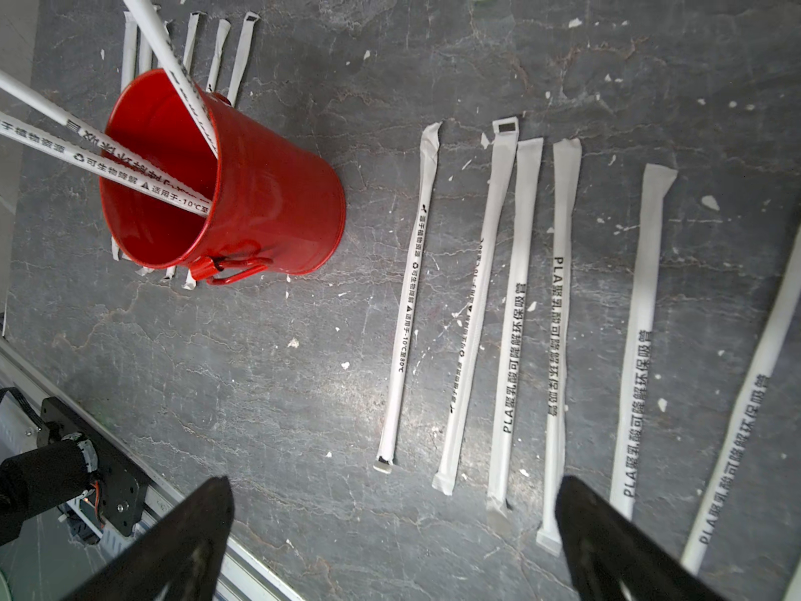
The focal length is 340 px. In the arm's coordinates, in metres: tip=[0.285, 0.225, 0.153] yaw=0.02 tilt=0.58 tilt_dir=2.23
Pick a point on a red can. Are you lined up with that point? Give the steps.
Red can: at (274, 222)
Going straight down, the gripper lands at: (478, 380)
Offset right in the picture ≈ -0.107 m
Offset up in the picture ≈ 0.093 m
Picture right, in the arm's axes = (cos(yaw), sin(yaw)) = (cos(0.02), sin(0.02)) = (1.000, 0.020)
Picture up, in the arm's axes = (-sin(yaw), cos(yaw)) = (-0.020, 1.000)
Move = offset right · picture right + offset up · picture up = -0.107 · (1.000, 0.020) + 0.093 · (-0.020, 1.000) = (-0.109, 0.091) m
Goal = tip + move = (0.285, 0.225) + (-0.109, 0.091) = (0.176, 0.316) m
Distance to move = √((-0.109)² + 0.091²) = 0.142 m
Lined up (within 0.02 m)? 0.142 ≥ 0.02, so no
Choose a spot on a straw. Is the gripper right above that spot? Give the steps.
Straw: at (157, 189)
Going straight down, the gripper lands at: (478, 380)
Offset right in the picture ≈ -0.155 m
Offset up in the picture ≈ 0.106 m
Picture right, in the arm's axes = (cos(yaw), sin(yaw)) = (cos(0.02), sin(0.02)) = (1.000, 0.020)
Picture up, in the arm's axes = (-sin(yaw), cos(yaw)) = (-0.020, 1.000)
Move = offset right · picture right + offset up · picture up = -0.155 · (1.000, 0.020) + 0.106 · (-0.020, 1.000) = (-0.157, 0.103) m
Goal = tip + move = (0.285, 0.225) + (-0.157, 0.103) = (0.128, 0.328) m
Distance to move = √((-0.157)² + 0.103²) = 0.188 m
Lined up (within 0.02 m)? 0.188 ≥ 0.02, so no
